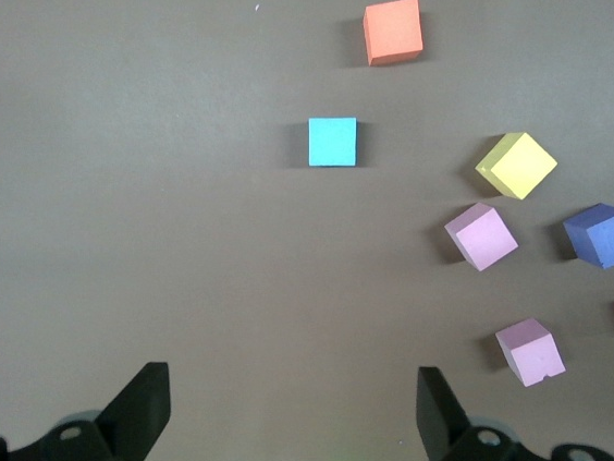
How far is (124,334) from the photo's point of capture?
667 mm

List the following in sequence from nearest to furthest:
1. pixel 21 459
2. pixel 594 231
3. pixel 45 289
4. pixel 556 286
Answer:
1. pixel 21 459
2. pixel 594 231
3. pixel 556 286
4. pixel 45 289

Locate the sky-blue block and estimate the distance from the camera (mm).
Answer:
[331, 141], 526 mm

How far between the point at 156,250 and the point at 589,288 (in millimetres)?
648

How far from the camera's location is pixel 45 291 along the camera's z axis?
0.660m

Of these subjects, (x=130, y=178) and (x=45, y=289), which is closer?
(x=130, y=178)

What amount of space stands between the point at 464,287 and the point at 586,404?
0.282 metres

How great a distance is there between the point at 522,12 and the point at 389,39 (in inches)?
7.69

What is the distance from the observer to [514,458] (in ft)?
0.321

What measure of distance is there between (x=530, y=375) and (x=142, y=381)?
59.4cm

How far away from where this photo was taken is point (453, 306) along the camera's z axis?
627mm

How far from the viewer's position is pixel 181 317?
25.84 inches

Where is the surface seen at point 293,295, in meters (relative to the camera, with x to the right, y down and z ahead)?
(-0.020, 0.098, 0.638)

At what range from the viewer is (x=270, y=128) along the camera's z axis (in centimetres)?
59.0

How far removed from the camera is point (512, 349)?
57.5cm

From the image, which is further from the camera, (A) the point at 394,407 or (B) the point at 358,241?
(A) the point at 394,407

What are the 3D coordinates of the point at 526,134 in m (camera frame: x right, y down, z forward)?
(0.274, -0.120, 0.515)

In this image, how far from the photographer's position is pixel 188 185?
61.3cm
